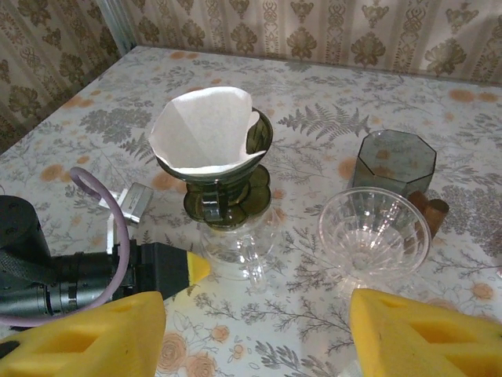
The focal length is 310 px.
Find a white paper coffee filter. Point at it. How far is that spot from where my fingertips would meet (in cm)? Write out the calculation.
Where the fingertips would meet: at (257, 305), depth ≈ 9.3 cm
White paper coffee filter: at (198, 137), depth ≈ 29.7 cm
Forward = object depth - fingertip depth = 29.7 - 9.3 = 20.4 cm
Right of the fingertips ≈ -5.5 cm
Down from the fingertips ≈ -8.4 cm
Total distance = √(forward² + right² + down²) = √(20.4² + (-5.5)² + (-8.4)²) = 22.7 cm
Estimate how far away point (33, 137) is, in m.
0.604
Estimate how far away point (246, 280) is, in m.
0.367
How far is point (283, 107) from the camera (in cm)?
56.9
